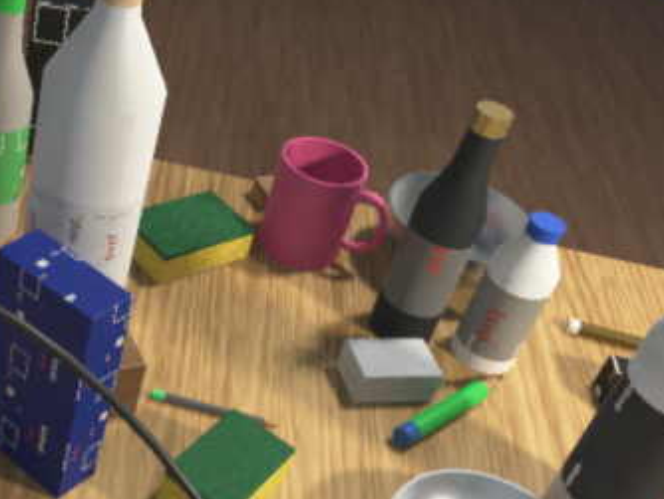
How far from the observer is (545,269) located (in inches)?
37.55

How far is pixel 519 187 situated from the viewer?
2.793 metres

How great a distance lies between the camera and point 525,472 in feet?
3.002

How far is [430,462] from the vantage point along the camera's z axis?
0.891 meters

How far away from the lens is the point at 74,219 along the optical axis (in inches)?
30.61

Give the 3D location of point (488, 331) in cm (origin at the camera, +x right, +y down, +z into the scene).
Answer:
(13.6, 7.3, 98.5)

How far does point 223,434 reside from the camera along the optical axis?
79.1 centimetres

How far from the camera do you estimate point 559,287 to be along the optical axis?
1.161m

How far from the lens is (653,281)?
1223mm

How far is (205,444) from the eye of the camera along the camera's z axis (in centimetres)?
77.7
